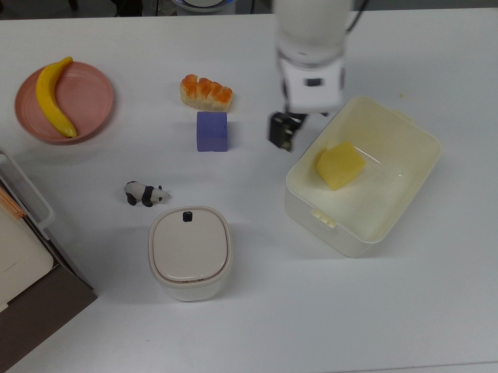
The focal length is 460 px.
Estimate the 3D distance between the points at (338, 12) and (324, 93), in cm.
10.4
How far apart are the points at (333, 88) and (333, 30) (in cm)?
7.7
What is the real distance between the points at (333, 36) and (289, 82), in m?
0.08
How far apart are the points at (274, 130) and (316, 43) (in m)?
0.18
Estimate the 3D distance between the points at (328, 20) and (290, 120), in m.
0.23
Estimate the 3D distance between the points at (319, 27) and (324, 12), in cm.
2.0
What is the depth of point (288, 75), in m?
0.57
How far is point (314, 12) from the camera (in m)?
0.48
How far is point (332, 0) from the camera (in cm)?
47.2
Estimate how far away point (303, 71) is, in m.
0.57
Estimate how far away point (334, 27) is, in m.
0.51
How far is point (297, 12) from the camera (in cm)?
49.1
